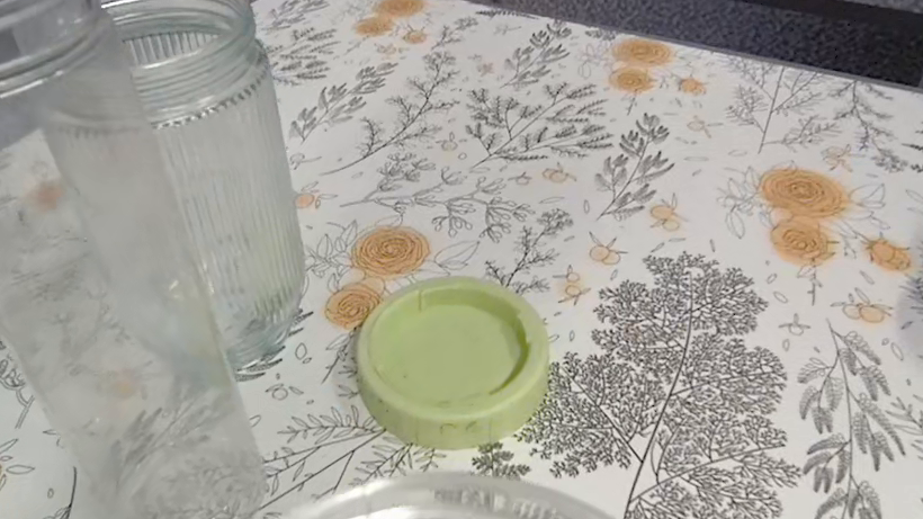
> Suppose you trimmed away the right half of the picture. Would most of the jar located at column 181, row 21 remain?
1: no
2: yes
2
> If this photo were flipped vertically, top to bottom, would the pale green lid be on the right or left side of the jar?
1: left
2: right
2
